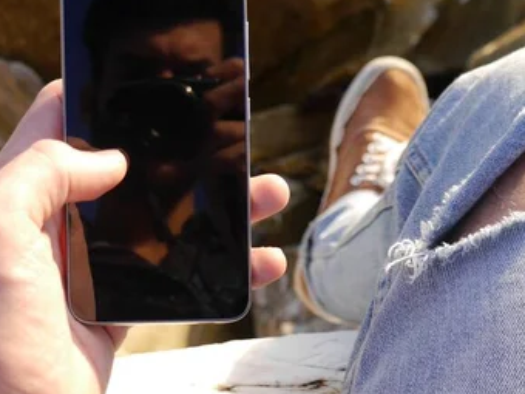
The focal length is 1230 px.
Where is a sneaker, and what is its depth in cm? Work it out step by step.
Position in the image: (371, 138)
Edges: (303, 302), (402, 61)
Span in the image = sqrt((402 - 303)^2 + (302 - 61)^2) = 261 px
Real span ≈ 26.0 cm
Distance from the camera = focal length * real span / span in the image = 1230 * 26.0 / 261 = 122.5 cm
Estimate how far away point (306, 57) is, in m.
1.40
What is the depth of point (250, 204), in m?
0.80
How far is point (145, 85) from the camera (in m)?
0.78
